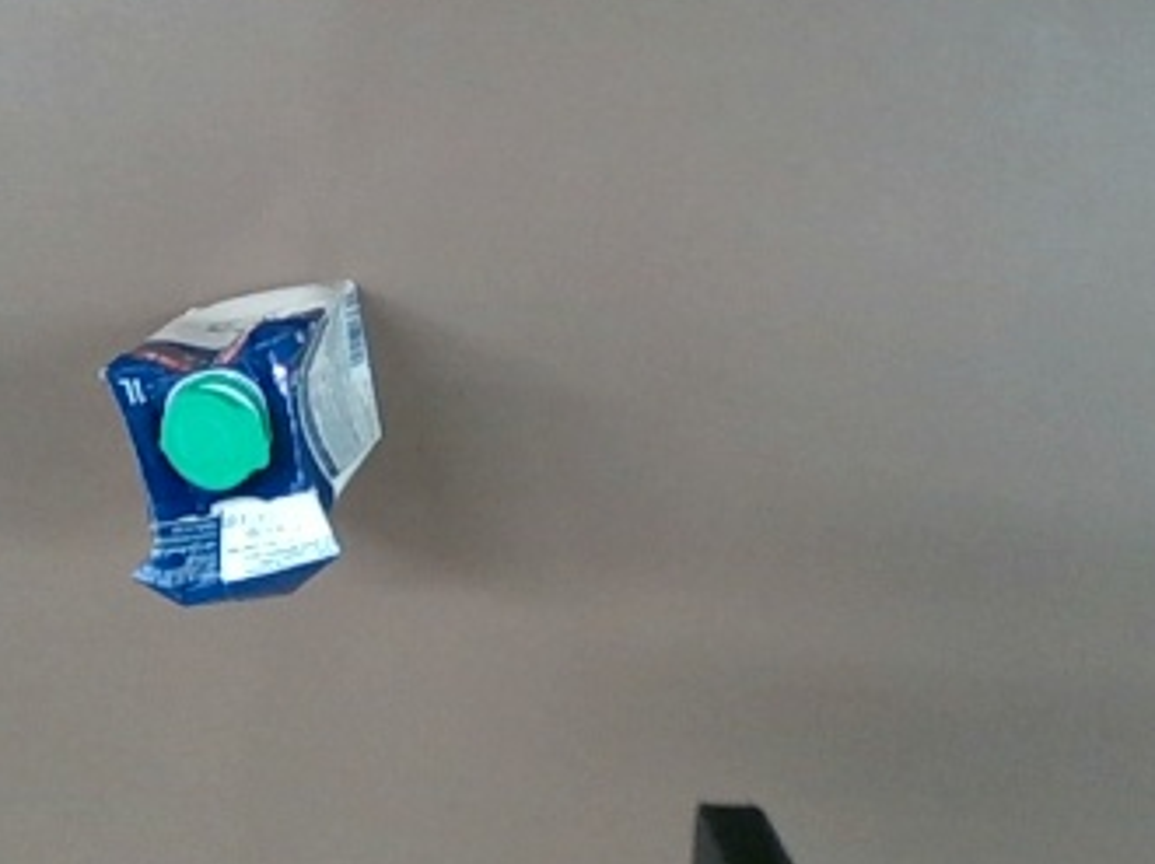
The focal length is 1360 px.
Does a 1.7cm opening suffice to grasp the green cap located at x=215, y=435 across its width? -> No
